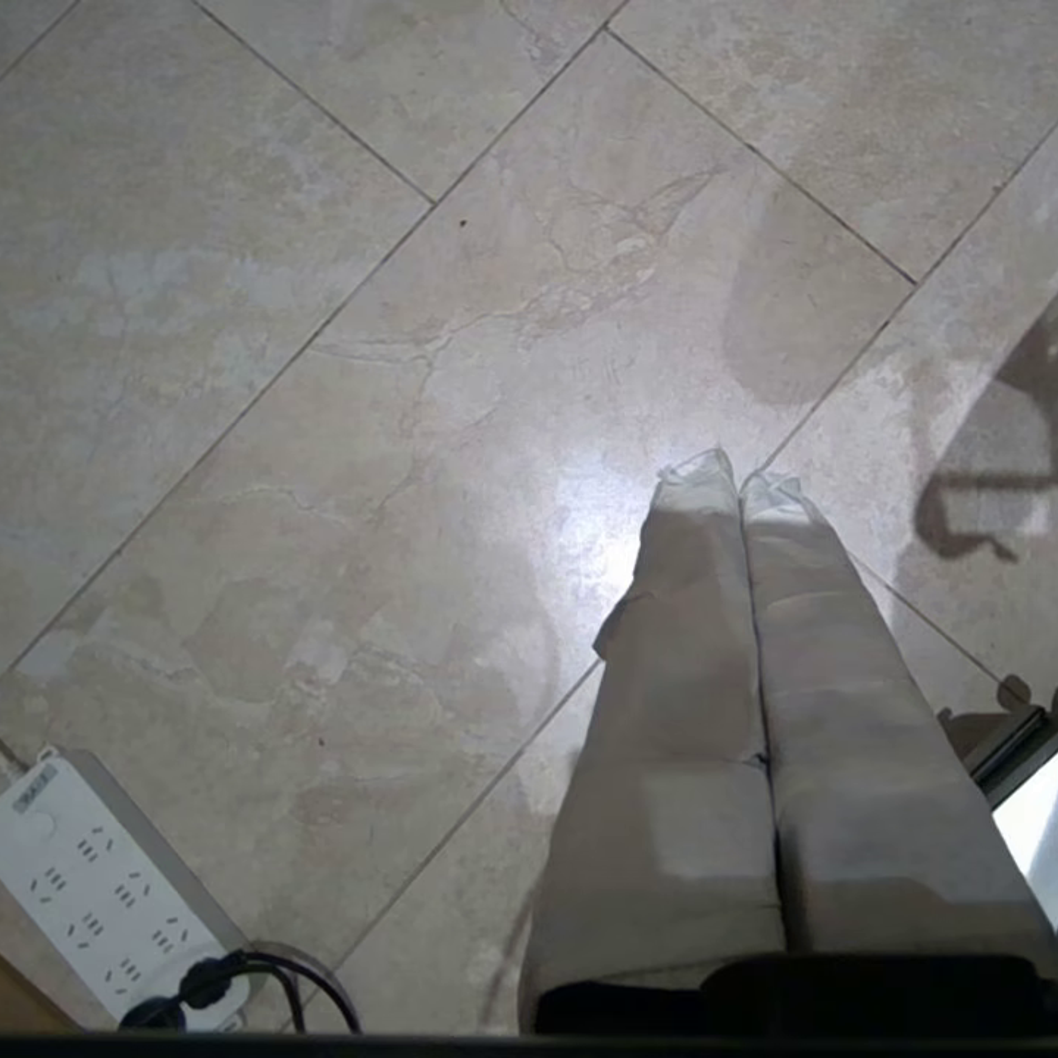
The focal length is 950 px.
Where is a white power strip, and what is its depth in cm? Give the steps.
Pixel: (99, 888)
Endpoints: (17, 780), (180, 979)
Apparent size = √((180 - 17)² + (979 - 780)²) = 257 px
Physical size ≈ 19.1 cm
Depth = focal length × physical size / apparent size = 950 × 19.1 / 257 = 70.6 cm
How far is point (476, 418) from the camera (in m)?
0.749
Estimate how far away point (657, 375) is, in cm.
75.5
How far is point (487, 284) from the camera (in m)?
0.758
